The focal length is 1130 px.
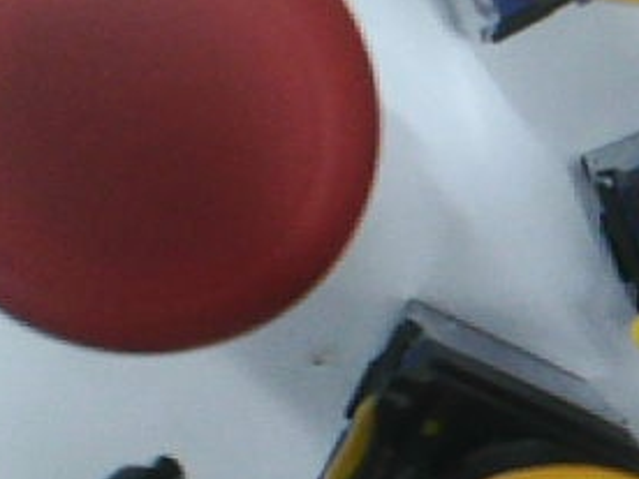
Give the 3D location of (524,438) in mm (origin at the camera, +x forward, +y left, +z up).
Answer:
(139, -25, -25)

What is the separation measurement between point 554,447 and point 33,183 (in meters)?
0.07

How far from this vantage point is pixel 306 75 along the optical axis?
92 millimetres

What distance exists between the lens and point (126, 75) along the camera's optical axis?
9.2cm

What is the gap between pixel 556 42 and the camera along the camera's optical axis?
167mm

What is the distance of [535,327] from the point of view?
0.568ft

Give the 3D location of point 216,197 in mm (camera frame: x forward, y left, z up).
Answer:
(93, 8, 3)

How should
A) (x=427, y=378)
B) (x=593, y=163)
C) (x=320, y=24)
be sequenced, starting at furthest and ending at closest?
(x=593, y=163) → (x=427, y=378) → (x=320, y=24)

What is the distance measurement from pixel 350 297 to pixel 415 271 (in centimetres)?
1.1

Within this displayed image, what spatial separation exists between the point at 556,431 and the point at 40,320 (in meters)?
0.07

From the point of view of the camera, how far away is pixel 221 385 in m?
0.17

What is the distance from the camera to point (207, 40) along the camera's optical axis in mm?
92

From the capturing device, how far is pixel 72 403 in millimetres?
173

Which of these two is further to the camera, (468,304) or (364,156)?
(468,304)

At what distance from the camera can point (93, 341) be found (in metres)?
0.10

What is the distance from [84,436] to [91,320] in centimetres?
8.4

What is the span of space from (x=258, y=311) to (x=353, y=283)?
0.08 meters

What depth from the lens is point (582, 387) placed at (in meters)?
0.16

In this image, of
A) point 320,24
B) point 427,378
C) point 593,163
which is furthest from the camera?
point 593,163

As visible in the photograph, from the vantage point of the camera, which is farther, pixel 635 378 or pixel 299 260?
pixel 635 378

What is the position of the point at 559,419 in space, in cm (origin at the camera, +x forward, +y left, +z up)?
(14.0, -3.0, -2.3)

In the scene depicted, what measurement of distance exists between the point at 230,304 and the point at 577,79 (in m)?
0.09

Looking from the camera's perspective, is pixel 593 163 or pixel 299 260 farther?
pixel 593 163
